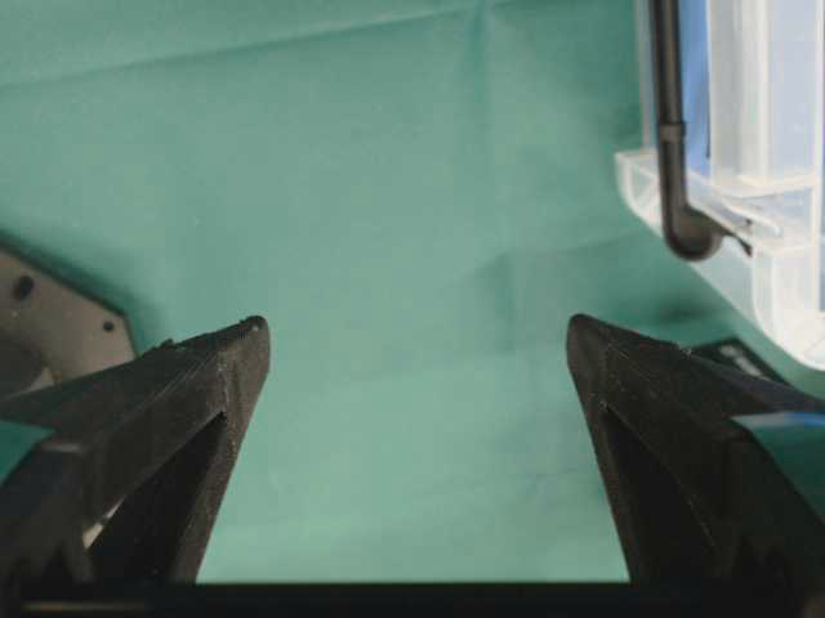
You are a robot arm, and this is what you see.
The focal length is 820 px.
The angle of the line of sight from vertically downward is 23 deg.
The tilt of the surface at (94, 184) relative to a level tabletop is 0 deg.
